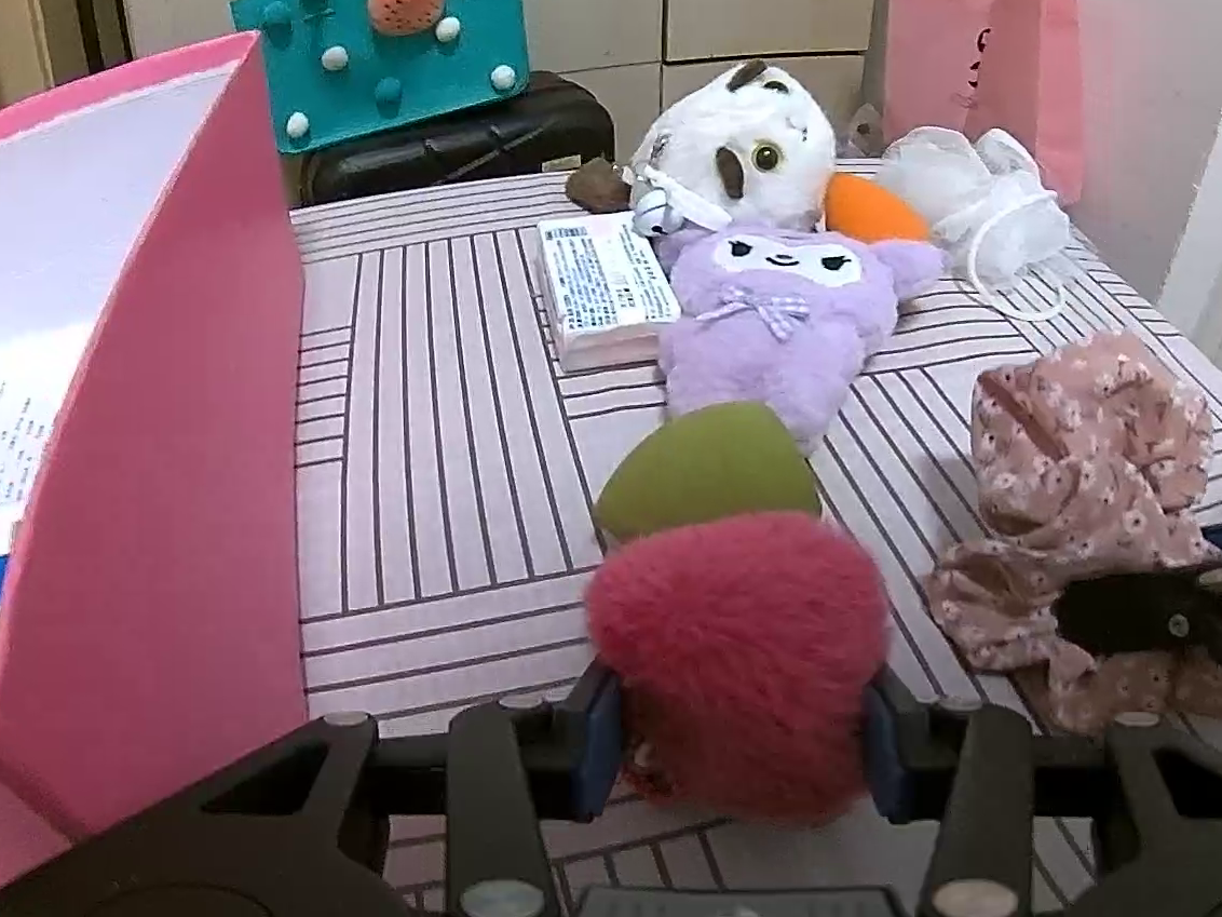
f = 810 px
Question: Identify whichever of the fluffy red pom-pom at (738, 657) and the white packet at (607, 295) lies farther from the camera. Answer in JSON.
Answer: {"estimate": "white packet"}

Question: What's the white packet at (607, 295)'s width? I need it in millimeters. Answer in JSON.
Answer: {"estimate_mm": 43}

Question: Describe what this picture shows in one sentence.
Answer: A robot gripper is over a table with a striped cover, surrounded by soft toys, a floral cloth, a white packet and a pink box-like object.

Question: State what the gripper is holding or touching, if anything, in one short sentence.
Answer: The gripper is holding a fluffy pinkish-red object.

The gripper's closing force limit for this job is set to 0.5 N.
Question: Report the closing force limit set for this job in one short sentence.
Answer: The closing force limit is 0.5 N.

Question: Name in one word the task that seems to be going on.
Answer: Grasping

